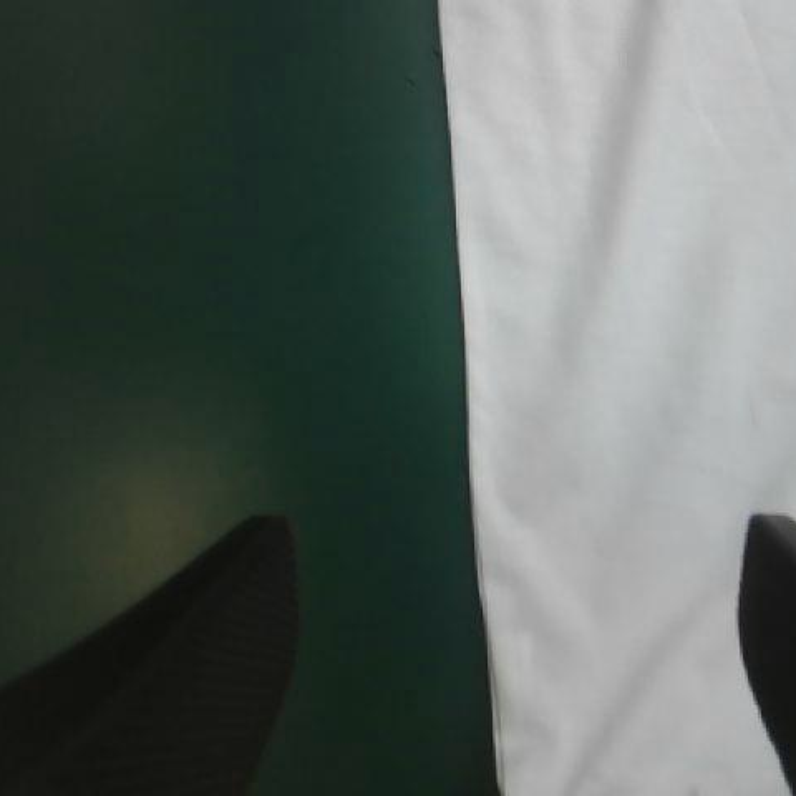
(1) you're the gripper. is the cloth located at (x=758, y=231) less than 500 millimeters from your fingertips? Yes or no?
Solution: yes
